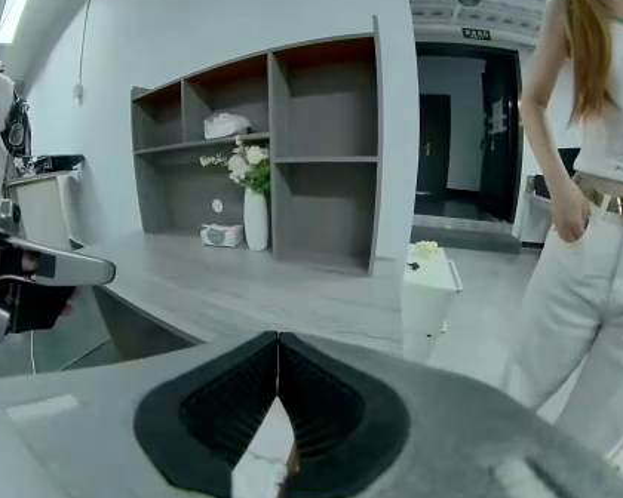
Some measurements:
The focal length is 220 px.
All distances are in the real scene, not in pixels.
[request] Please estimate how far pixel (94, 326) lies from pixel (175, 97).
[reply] Approx. 112.3 centimetres.
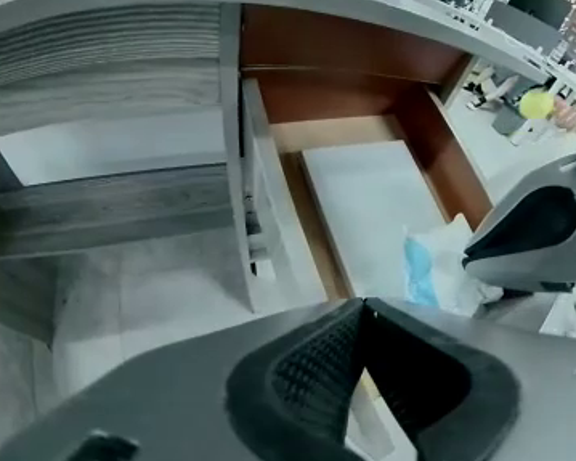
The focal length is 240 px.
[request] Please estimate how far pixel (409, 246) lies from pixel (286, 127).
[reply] Approx. 15.1 centimetres.
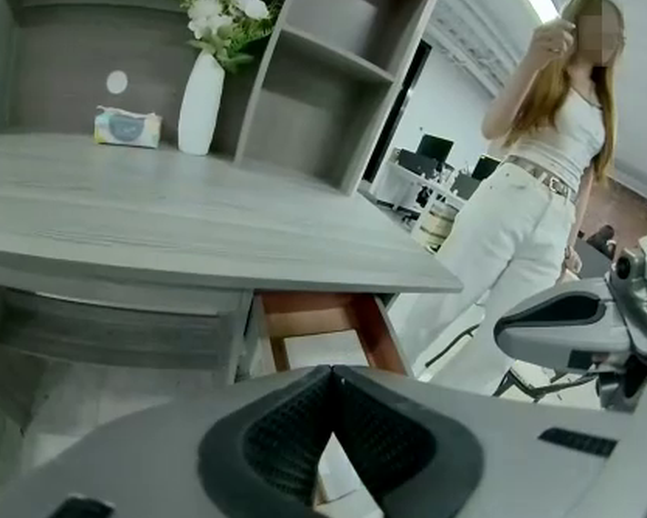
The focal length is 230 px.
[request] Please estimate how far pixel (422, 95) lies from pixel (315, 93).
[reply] Approx. 337.4 centimetres.
